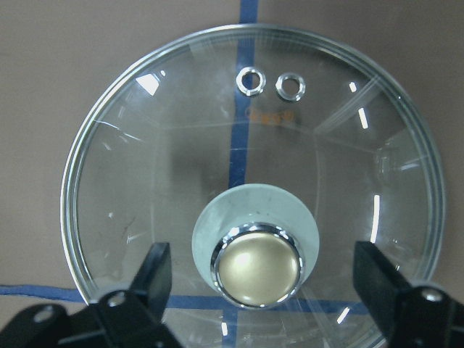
Give the along-axis distance from the fingertip plane to the lid. Reply in plain English.
Answer: Depth-wise, along the approach, the lid lies in front of the fingers by 7.0 cm.
Determine the lateral and vertical displacement of the end effector required to align it with the lid in the gripper's own frame. Reply in plain English.
Answer: The alignment correction needed for the lid in the end effector's frame is 1.5 cm left and 6.8 cm up.
